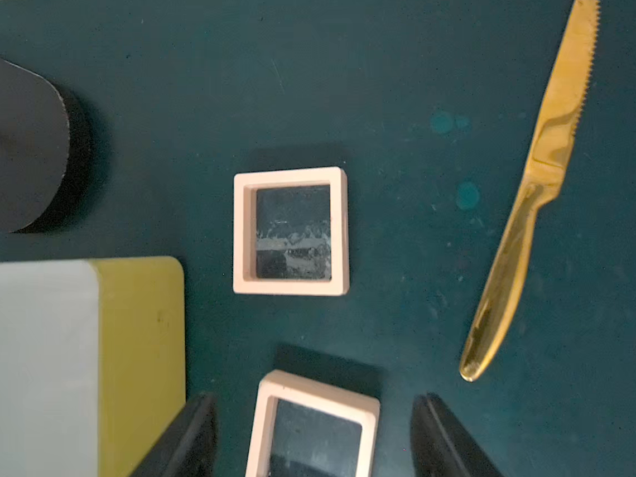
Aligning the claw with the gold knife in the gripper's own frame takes 12.5 centimetres right and 0.9 centimetres up.
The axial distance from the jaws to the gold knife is 13.2 centimetres.
